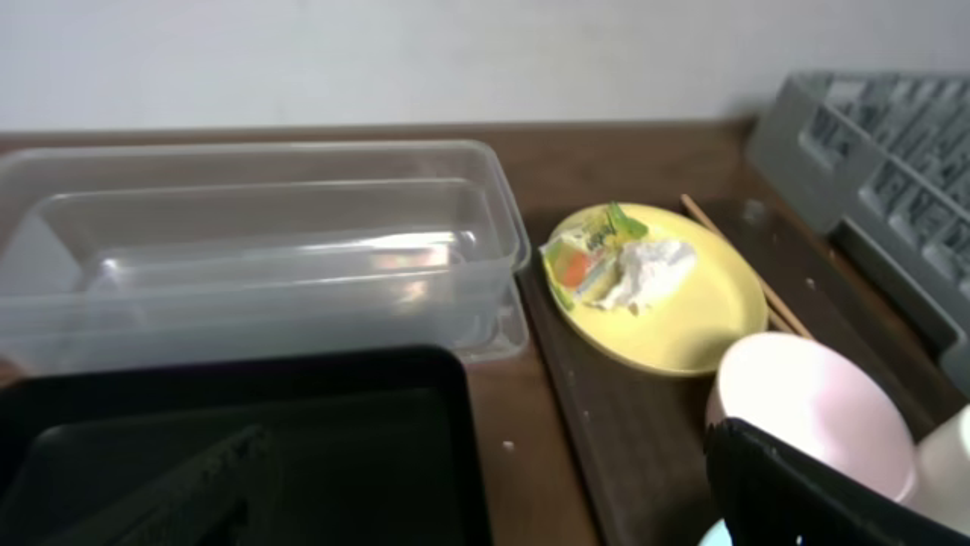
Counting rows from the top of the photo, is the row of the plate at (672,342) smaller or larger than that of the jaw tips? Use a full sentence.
The row number is smaller for the plate at (672,342).
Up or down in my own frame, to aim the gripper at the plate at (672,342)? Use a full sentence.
To aim directly at the plate at (672,342), the end effector must shift, in its own frame, down.
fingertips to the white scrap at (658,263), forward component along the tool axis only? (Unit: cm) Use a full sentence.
The remaining forward travel before the fingers are even with the white scrap at (658,263) is 30.0 cm.
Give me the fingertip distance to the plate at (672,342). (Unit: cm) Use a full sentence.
The plate at (672,342) sits 32.9 cm from the gripper's fingertips.
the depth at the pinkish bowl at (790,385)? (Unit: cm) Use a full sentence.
The depth of the pinkish bowl at (790,385) is 35.0 cm.
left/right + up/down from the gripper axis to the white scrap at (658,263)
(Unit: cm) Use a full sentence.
The alignment correction needed for the white scrap at (658,263) in the gripper's frame is 14.1 cm right and 9.9 cm down.
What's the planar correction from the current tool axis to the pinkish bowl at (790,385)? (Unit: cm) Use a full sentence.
The alignment correction needed for the pinkish bowl at (790,385) in gripper coordinates is 21.6 cm right and 15.4 cm down.
